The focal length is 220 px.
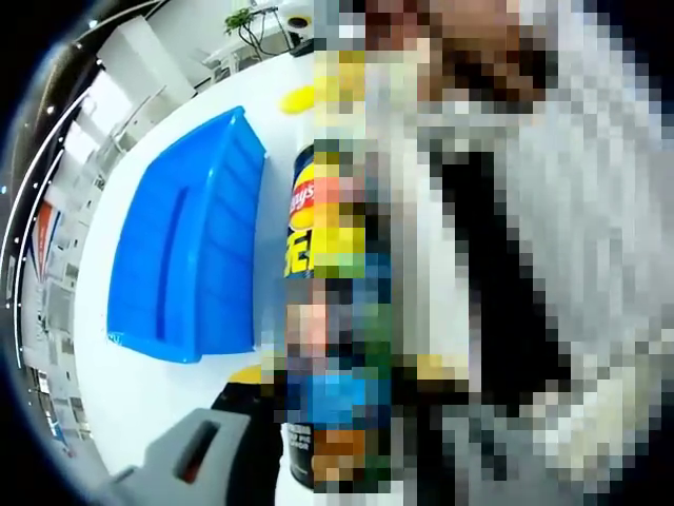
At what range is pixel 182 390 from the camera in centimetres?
15.5

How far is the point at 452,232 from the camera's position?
16.0 cm

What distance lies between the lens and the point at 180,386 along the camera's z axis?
157mm

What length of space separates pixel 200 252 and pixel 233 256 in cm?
3.9

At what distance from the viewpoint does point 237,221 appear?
159 mm

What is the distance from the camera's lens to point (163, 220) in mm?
214

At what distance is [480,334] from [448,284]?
4.6 centimetres

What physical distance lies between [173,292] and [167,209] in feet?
0.385

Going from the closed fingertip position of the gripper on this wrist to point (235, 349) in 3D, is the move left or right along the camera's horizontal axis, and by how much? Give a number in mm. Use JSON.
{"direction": "left", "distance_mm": 72}

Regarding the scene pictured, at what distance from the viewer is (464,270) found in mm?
149

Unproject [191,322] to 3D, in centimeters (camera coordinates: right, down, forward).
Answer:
(-8.2, 3.5, 9.5)

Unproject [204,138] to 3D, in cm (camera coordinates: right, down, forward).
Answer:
(-15.1, -12.9, 18.1)

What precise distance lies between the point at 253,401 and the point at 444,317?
0.427 feet

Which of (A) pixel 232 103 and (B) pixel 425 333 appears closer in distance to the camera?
(B) pixel 425 333

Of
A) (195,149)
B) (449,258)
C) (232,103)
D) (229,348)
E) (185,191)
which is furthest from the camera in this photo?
(232,103)

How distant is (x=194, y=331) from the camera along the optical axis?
94 millimetres

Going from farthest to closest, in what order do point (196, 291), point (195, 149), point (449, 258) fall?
1. point (195, 149)
2. point (449, 258)
3. point (196, 291)

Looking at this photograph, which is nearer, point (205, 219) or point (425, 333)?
point (205, 219)

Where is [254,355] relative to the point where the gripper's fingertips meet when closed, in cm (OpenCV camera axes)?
(-7.0, 2.9, 3.2)

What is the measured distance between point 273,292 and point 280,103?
0.286 metres

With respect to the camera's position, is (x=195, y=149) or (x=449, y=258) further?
(x=195, y=149)

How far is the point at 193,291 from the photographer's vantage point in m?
0.100

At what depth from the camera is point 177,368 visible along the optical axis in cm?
16.5

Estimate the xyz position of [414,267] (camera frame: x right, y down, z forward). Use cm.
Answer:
(5.2, 0.7, 15.7)

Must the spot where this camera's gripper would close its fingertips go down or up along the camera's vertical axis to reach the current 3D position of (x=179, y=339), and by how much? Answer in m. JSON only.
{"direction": "down", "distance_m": 0.035}

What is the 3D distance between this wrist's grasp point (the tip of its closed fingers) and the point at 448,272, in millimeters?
92
